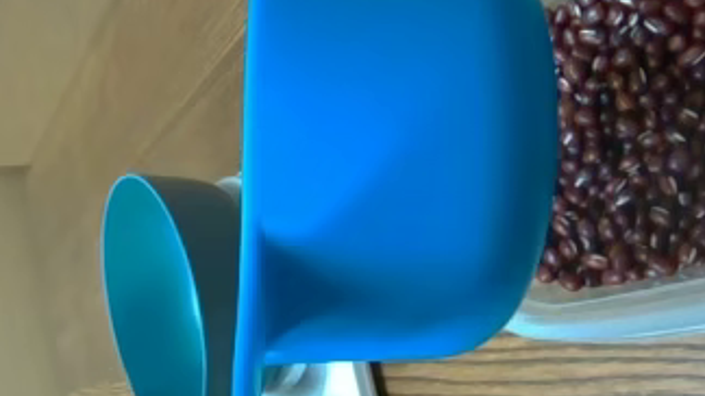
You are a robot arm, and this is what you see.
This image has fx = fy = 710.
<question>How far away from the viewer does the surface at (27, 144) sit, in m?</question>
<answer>Depth: 0.952 m.</answer>
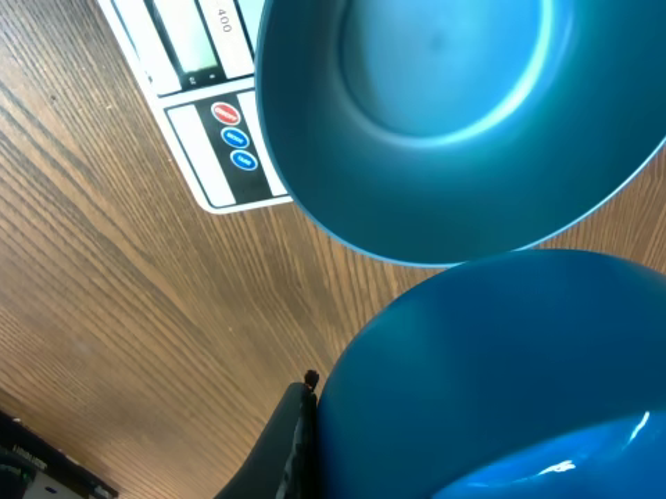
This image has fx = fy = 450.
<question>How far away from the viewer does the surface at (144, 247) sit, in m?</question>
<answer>Depth: 0.308 m.</answer>
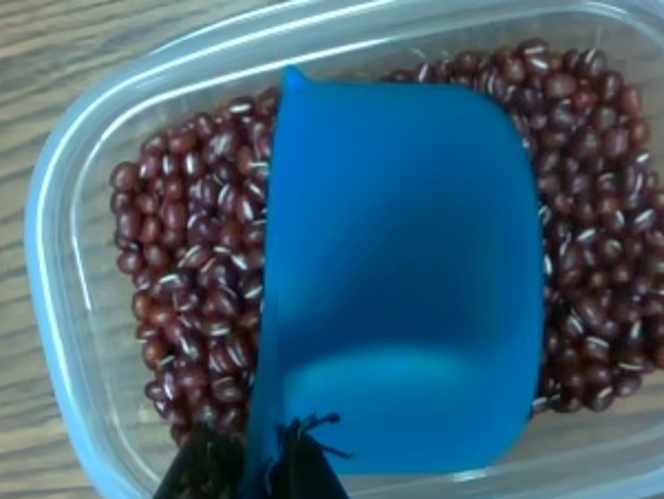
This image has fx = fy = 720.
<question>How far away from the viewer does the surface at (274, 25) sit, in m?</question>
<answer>Depth: 0.144 m.</answer>
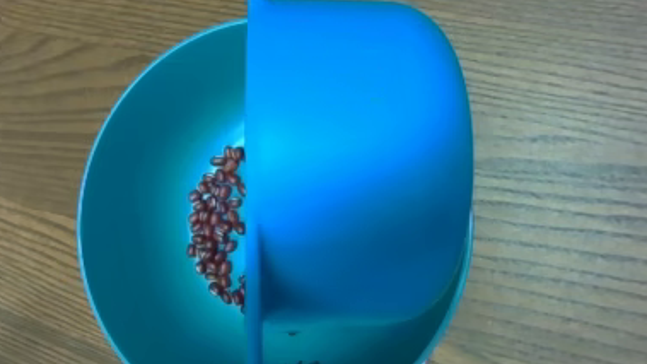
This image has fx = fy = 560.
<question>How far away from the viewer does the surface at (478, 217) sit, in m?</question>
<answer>Depth: 0.300 m.</answer>
